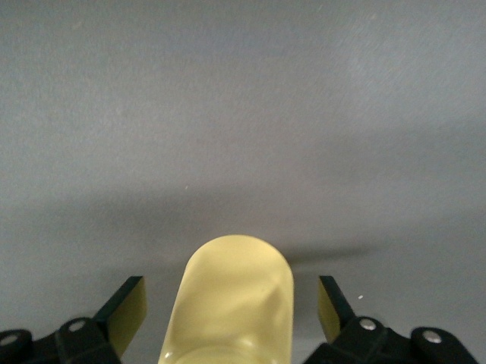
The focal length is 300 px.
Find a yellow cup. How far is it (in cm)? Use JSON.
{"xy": [231, 315], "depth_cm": 13.0}
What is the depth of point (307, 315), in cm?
20.6
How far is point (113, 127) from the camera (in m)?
0.19
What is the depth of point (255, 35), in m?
0.17
